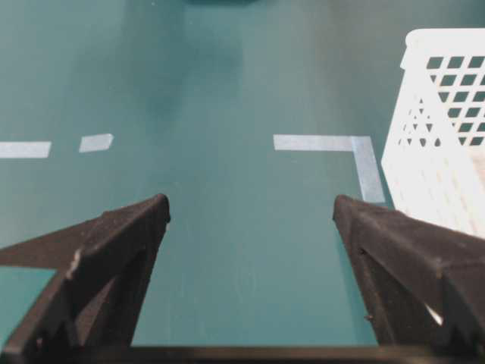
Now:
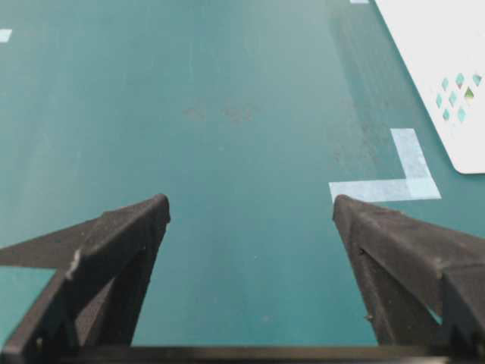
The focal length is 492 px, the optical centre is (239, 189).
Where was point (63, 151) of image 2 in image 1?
out of view
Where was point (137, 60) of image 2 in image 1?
hidden
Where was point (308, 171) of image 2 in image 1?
out of view
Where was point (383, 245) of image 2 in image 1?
on the gripper
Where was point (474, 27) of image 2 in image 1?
out of view
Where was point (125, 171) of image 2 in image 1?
out of view
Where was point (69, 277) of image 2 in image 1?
on the gripper
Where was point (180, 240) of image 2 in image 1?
out of view
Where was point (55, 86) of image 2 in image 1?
out of view
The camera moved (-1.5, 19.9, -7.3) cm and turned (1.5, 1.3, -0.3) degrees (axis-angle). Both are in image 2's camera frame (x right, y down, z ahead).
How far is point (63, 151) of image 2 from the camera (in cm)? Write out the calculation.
In image 1: out of view, so can't triangulate
Depth by eye ≈ 33.2 cm
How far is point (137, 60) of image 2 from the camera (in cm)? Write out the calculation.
In image 1: hidden, so can't triangulate
Depth by eye ≈ 39.9 cm
